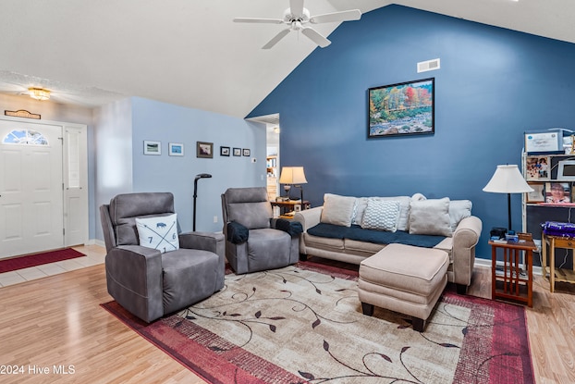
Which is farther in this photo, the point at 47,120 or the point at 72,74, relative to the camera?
the point at 47,120

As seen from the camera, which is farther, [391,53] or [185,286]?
[391,53]

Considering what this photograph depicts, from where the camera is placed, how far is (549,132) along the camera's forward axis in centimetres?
312

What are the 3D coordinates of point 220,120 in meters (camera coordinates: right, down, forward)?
(-1.28, -1.36, 5.66)

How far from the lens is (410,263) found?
249 cm

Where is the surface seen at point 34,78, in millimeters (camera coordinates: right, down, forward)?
(-3009, -1354, 3520)

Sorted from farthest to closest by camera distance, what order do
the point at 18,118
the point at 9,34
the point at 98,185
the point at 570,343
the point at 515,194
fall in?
the point at 98,185, the point at 18,118, the point at 515,194, the point at 9,34, the point at 570,343

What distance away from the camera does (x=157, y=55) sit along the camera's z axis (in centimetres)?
385

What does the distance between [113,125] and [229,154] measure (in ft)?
6.58

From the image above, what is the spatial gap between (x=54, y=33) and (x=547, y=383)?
16.3 feet

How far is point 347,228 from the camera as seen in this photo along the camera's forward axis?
398 centimetres

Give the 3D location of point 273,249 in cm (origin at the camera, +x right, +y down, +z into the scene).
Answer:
(-17, 69, 361)

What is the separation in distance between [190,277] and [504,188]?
9.88ft

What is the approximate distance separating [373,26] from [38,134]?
5372 mm

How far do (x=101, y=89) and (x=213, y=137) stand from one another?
193 cm

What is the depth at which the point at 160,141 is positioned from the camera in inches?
186

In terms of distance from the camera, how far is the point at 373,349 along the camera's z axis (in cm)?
205

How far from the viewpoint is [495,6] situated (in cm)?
316

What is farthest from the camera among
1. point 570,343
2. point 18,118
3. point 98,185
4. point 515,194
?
point 98,185

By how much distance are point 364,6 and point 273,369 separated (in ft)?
15.7

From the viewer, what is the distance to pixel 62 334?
89.0 inches

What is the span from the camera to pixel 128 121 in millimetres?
4420
